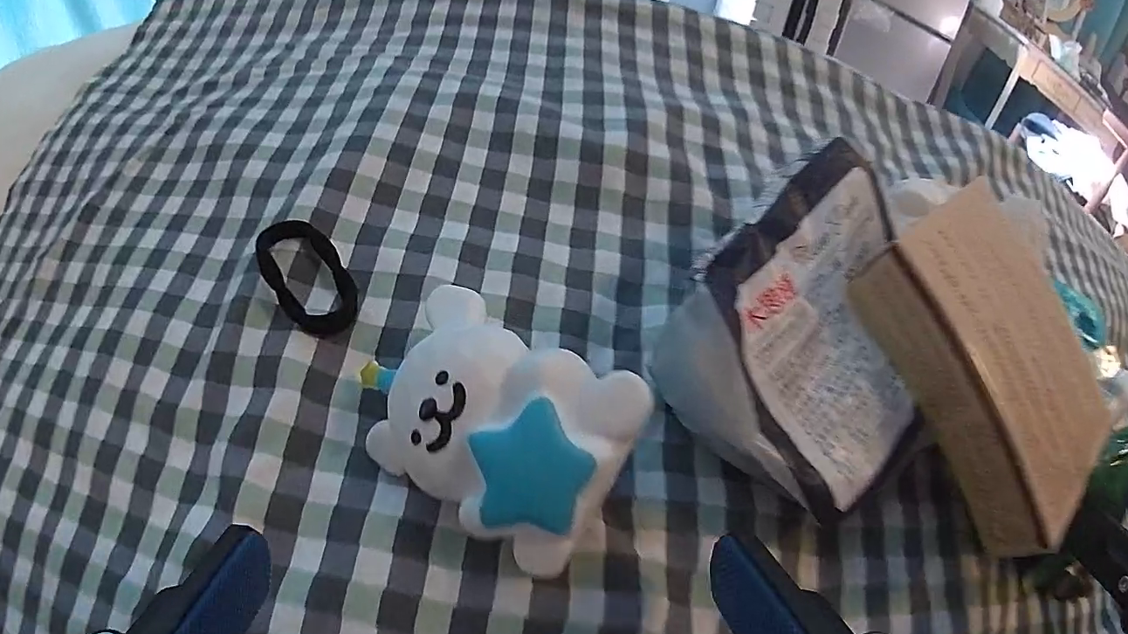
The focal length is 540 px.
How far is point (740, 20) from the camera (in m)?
1.18
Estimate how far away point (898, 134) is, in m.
0.23
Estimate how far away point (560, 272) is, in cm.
18.2
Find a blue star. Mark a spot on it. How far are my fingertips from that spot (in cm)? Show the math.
Where the fingertips would meet: pixel (488, 520), depth ≈ 13.1 cm
Blue star: pixel (536, 472), depth ≈ 10.9 cm
Forward = object depth − fingertip depth = 10.9 − 13.1 = -2.2 cm
Right of the fingertips ≈ 1.0 cm
Down from the fingertips ≈ -1.6 cm
Distance = √(forward² + right² + down²) = √((-2.2)² + 1.0² + (-1.6)²) = 2.9 cm
